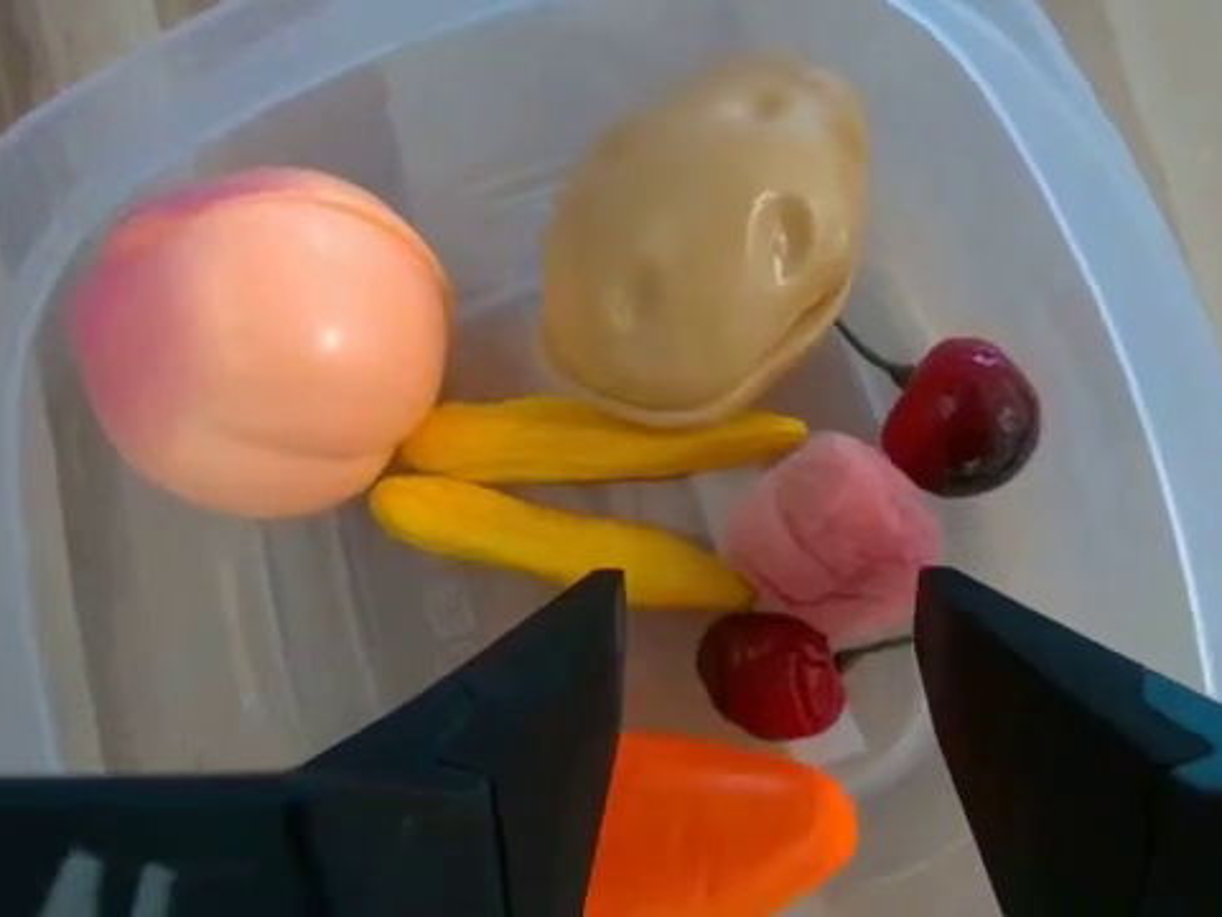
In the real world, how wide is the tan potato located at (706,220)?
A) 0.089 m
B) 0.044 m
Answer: B
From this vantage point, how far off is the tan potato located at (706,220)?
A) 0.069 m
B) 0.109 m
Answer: B
